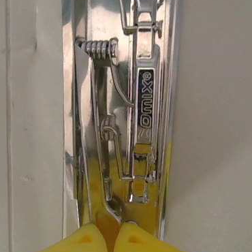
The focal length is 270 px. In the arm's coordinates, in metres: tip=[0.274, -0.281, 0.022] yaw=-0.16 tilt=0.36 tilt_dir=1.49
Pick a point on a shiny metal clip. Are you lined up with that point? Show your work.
Shiny metal clip: pixel (138, 115)
Where the gripper would land: (111, 236)
Offset right in the picture: about 0.008 m
Offset up in the picture: about 0.044 m
Picture right, in the arm's axes = (cos(yaw), sin(yaw)) = (cos(-0.16), sin(-0.16)) = (0.987, -0.159)
Picture up, in the arm's axes = (-sin(yaw), cos(yaw)) = (0.159, 0.987)
Move = offset right * picture right + offset up * picture up = 0.008 * (0.987, -0.159) + 0.044 * (0.159, 0.987) = (0.015, 0.042) m
New position = tip + move = (0.274, -0.281) + (0.015, 0.042) = (0.289, -0.239) m
Distance to move = sqrt(0.015^2 + 0.042^2) = 0.045 m
Lined up (within 0.02 m)? 0.045 >= 0.02, so no
